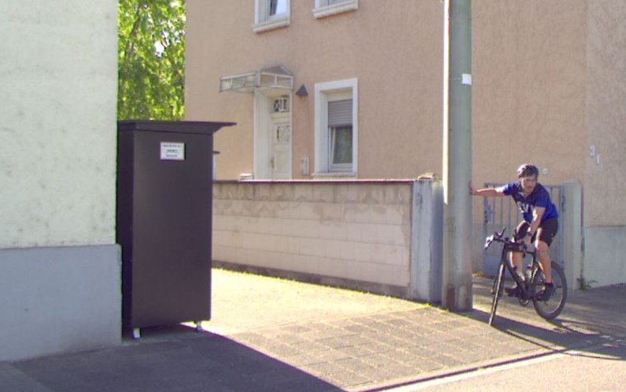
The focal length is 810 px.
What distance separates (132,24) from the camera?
1178 inches

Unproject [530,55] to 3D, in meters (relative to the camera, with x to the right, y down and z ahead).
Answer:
(3.46, -2.16, 12.84)

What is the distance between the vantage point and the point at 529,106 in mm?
12866

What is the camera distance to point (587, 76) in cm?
1212

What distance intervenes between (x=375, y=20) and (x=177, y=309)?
9296 millimetres

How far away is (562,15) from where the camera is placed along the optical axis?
1243cm

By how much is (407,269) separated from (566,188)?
329 centimetres

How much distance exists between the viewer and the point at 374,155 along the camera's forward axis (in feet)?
51.2

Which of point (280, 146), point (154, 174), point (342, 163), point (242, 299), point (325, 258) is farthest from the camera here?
point (280, 146)

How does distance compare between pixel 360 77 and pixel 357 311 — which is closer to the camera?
pixel 357 311

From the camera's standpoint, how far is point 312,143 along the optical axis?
17.1m

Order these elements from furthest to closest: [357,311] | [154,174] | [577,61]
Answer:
[577,61], [357,311], [154,174]

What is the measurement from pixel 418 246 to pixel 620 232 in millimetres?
4351

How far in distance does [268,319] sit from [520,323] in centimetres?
283

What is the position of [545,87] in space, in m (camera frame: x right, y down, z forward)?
(3.64, -1.64, 12.67)

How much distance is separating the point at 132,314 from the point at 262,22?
11.8 m

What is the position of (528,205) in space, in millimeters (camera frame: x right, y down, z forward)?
(2524, 108, 9448)

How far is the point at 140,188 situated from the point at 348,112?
9538 millimetres

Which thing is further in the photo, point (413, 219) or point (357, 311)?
point (413, 219)

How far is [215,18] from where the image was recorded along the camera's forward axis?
65.5ft

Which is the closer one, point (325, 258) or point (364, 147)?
point (325, 258)

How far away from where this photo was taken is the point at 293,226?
39.3 feet

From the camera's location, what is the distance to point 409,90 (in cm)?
1486
